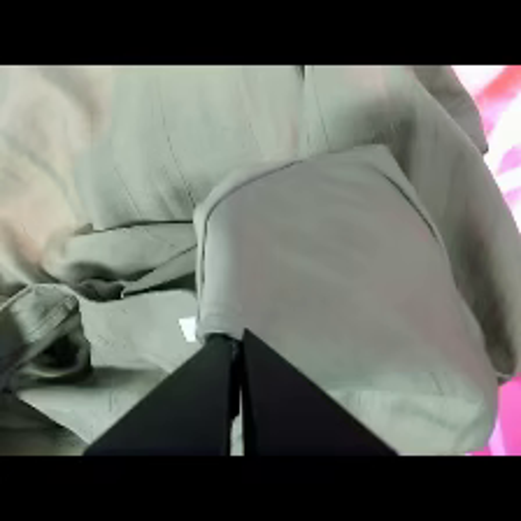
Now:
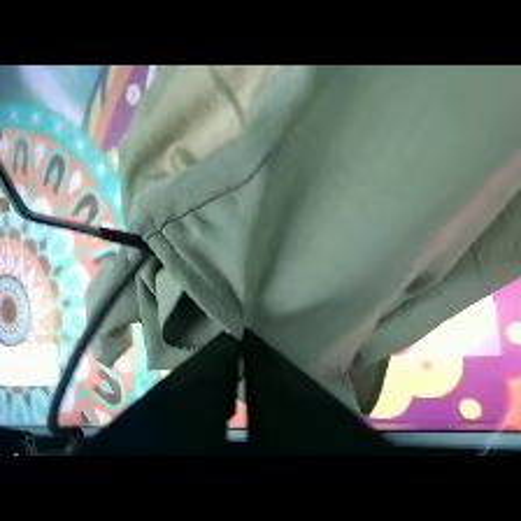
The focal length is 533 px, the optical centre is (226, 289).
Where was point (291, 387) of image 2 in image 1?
on the gripper
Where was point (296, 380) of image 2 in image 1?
on the gripper
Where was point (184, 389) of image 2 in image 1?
on the gripper
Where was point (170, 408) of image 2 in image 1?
on the gripper
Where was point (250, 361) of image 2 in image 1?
on the gripper
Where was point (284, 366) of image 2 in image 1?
on the gripper
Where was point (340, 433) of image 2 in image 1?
on the gripper
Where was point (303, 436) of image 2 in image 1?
on the gripper
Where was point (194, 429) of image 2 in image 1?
on the gripper
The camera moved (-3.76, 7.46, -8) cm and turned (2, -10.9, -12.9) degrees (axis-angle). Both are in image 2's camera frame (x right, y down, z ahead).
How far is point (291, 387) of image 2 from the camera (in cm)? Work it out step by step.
Same point in image 1: it moves with the camera, so can't triangulate
Depth ≈ 12.1 cm
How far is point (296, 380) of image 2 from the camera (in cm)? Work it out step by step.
Same point in image 1: it moves with the camera, so can't triangulate
Depth ≈ 12.5 cm
